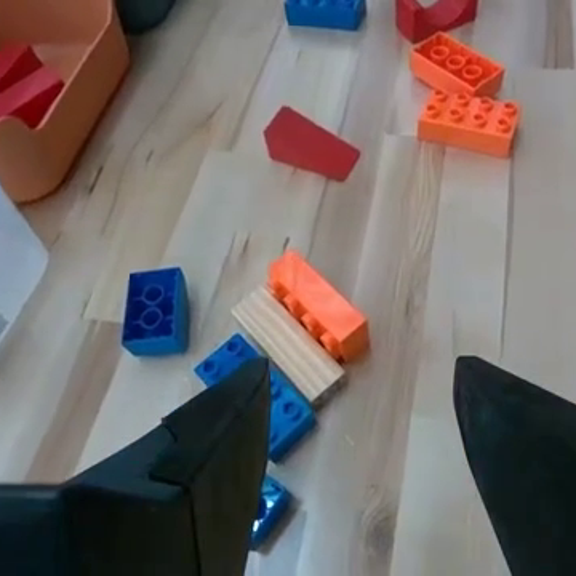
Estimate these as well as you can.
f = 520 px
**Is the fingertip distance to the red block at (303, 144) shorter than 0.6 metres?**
yes

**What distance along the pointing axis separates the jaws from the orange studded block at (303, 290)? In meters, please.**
approx. 0.174 metres

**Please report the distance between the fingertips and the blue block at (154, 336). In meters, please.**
approx. 0.219 metres

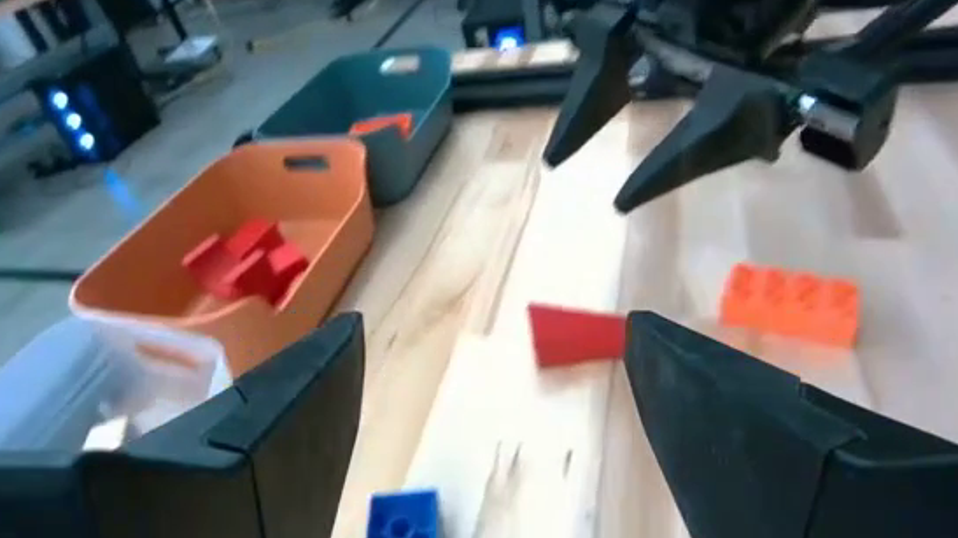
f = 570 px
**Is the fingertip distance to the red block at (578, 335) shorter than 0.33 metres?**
yes

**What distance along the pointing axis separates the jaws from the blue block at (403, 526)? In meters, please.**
approx. 0.102 metres

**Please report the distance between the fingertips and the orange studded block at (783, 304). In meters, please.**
approx. 0.265 metres

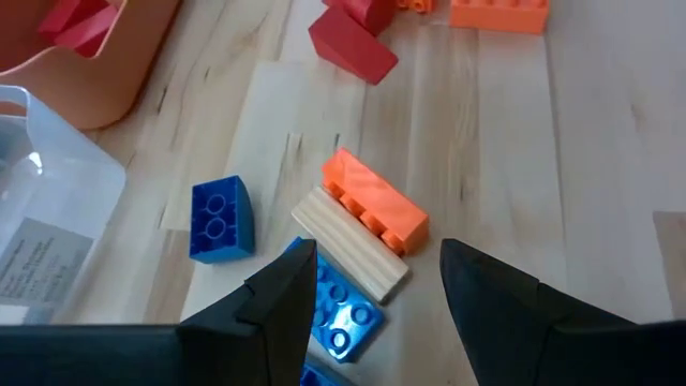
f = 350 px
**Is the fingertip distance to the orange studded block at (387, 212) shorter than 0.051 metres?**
no

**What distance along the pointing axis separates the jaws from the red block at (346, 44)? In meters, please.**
approx. 0.184 metres

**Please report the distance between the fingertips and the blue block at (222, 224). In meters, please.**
approx. 0.136 metres

